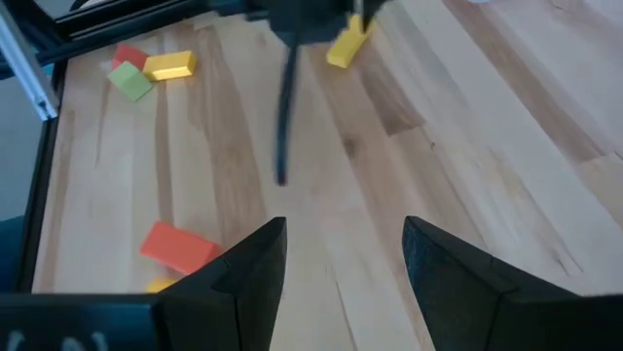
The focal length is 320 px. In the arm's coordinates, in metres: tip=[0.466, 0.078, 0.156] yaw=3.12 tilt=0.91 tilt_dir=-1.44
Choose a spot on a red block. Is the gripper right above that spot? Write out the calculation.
Red block: at (173, 247)
Going straight down, the gripper lands at: (371, 305)
Gap right in the picture ≈ -0.155 m
Gap up in the picture ≈ 0.044 m
Picture right, in the arm's axes = (cos(yaw), sin(yaw)) = (cos(3.12), sin(3.12)) = (-1.000, 0.022)
Picture up, in the arm's axes = (-sin(yaw), cos(yaw)) = (-0.022, -1.000)
Move = gap right × picture right + gap up × picture up = -0.155 × (-1.000, 0.022) + 0.044 × (-0.022, -1.000) = (0.154, -0.047) m
Goal = tip + move = (0.466, 0.078) + (0.154, -0.047) = (0.620, 0.031) m
Distance to move = √(0.154² + (-0.047)²) = 0.161 m
Lined up (within 0.02 m)? 0.161 ≥ 0.02, so no
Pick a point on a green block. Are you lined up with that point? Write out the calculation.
Green block: at (127, 77)
Going straight down, the gripper lands at: (371, 305)
Gap right in the picture ≈ -0.261 m
Gap up in the picture ≈ 0.251 m
Picture right, in the arm's axes = (cos(yaw), sin(yaw)) = (cos(3.12), sin(3.12)) = (-1.000, 0.022)
Picture up, in the arm's axes = (-sin(yaw), cos(yaw)) = (-0.022, -1.000)
Move = gap right × picture right + gap up × picture up = -0.261 × (-1.000, 0.022) + 0.251 × (-0.022, -1.000) = (0.255, -0.257) m
Goal = tip + move = (0.466, 0.078) + (0.255, -0.257) = (0.721, -0.179) m
Distance to move = √(0.255² + (-0.257)²) = 0.362 m
Lined up (within 0.02 m)? 0.362 ≥ 0.02, so no
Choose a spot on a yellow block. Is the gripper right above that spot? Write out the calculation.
Yellow block: at (167, 66)
Going straight down, the gripper lands at: (371, 305)
Gap right in the picture ≈ -0.220 m
Gap up in the picture ≈ 0.272 m
Picture right, in the arm's axes = (cos(yaw), sin(yaw)) = (cos(3.12), sin(3.12)) = (-1.000, 0.022)
Picture up, in the arm's axes = (-sin(yaw), cos(yaw)) = (-0.022, -1.000)
Move = gap right × picture right + gap up × picture up = -0.220 × (-1.000, 0.022) + 0.272 × (-0.022, -1.000) = (0.214, -0.277) m
Goal = tip + move = (0.466, 0.078) + (0.214, -0.277) = (0.680, -0.199) m
Distance to move = √(0.214² + (-0.277)²) = 0.350 m
Lined up (within 0.02 m)? 0.350 ≥ 0.02, so no
